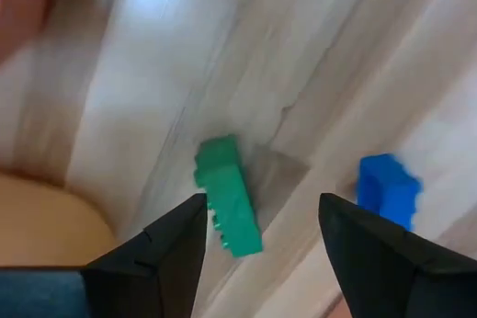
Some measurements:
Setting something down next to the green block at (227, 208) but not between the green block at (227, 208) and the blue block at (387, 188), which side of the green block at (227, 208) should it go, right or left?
left
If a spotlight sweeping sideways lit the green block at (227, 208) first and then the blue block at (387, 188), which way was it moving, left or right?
right
